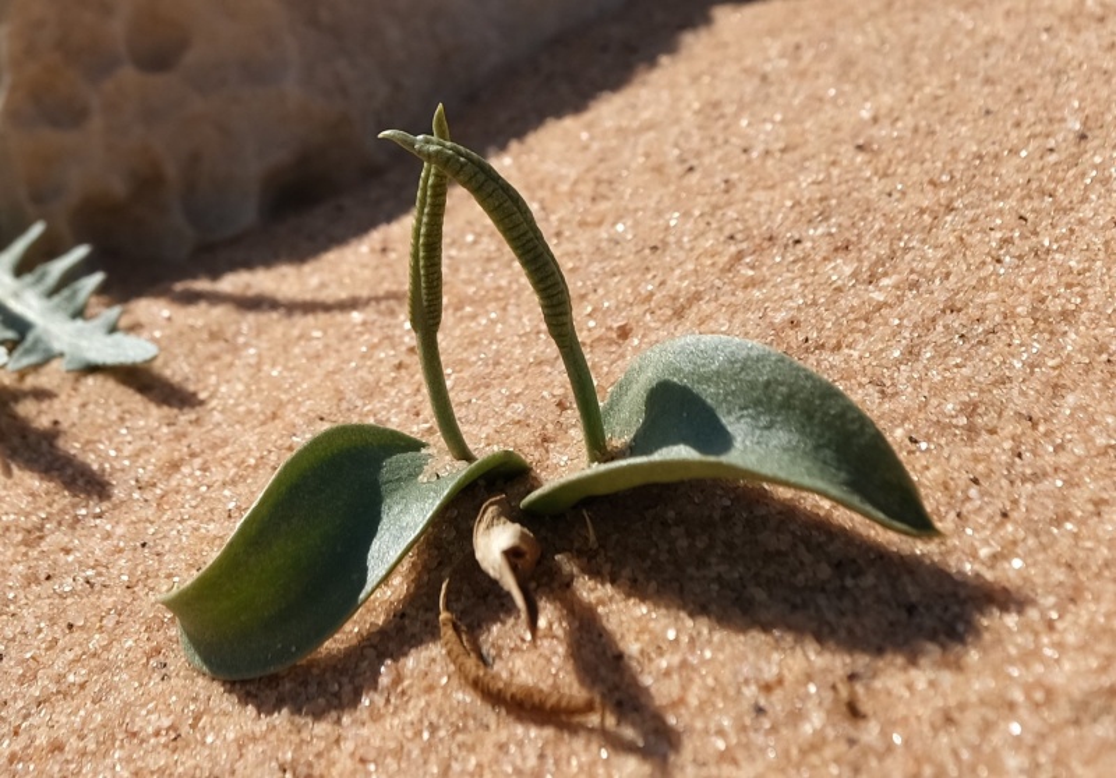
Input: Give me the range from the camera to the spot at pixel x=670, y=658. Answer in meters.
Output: 0.121 m.
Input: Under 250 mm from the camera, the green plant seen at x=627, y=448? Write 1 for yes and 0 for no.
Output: 1
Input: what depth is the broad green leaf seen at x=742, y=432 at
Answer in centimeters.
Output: 12.4 cm.
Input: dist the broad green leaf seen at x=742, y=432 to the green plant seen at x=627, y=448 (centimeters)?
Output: 1.3 cm.
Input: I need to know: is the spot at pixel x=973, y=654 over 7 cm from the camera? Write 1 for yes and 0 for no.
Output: 1
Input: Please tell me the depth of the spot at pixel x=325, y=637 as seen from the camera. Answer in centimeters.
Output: 12.8 cm.
